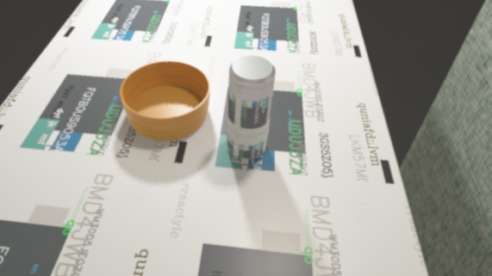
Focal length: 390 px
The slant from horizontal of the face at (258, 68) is 0°.
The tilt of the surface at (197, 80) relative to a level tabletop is 86°.
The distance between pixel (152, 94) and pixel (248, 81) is 225 mm.
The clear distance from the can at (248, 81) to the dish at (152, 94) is 41 mm.
